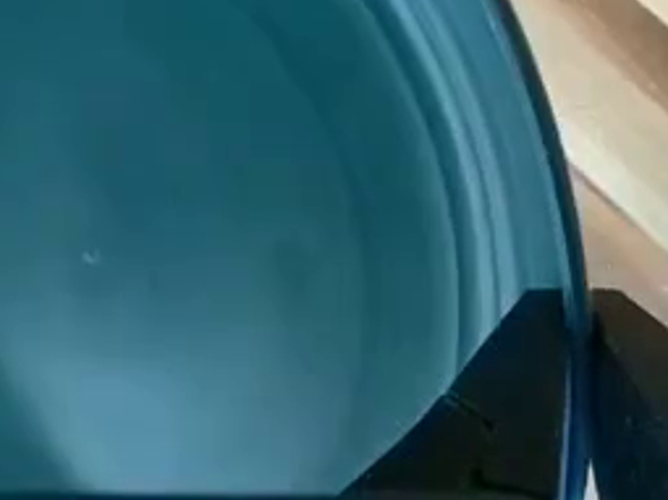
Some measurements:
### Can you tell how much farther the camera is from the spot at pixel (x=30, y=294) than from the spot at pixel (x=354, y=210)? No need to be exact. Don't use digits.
Four centimetres.

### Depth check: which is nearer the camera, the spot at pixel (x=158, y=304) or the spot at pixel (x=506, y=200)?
The spot at pixel (x=506, y=200).

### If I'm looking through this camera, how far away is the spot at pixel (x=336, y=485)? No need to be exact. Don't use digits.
Fourteen centimetres.

